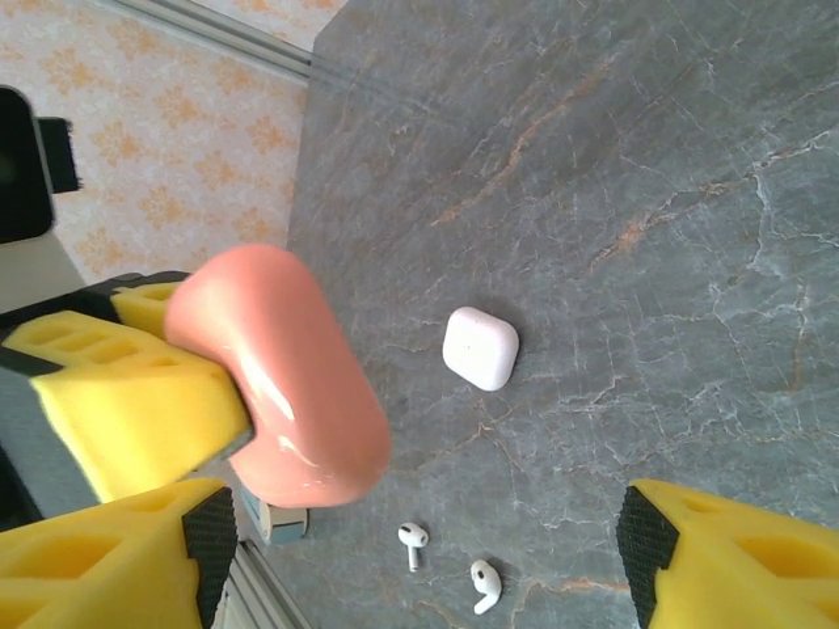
What forward distance along the gripper's pointing direction separates the fingertips from the white case @ (480,347)? Use m. Number only.
0.204
the move, not forward, that aims the claw at the pink case @ (282,380)? Use m. Number only. Positive means left and down.
+0.028, -0.017
Checking: how far is the white earbuds @ (413,540) from my camera right now? Use m. Number only.
0.363
Determine the lateral and vertical displacement of the end effector required to align it with the white earbuds @ (413,540) in the gripper's own frame. Use m. Number only. Count left and down as positive.
+0.008, +0.234
In this picture, the white case @ (480,347) is left of the gripper or right?
right
Question for the scene: gripper goes 0.03 meters ahead in its facing direction — is the pink case @ (282,380) still beyond it? True or false?
false
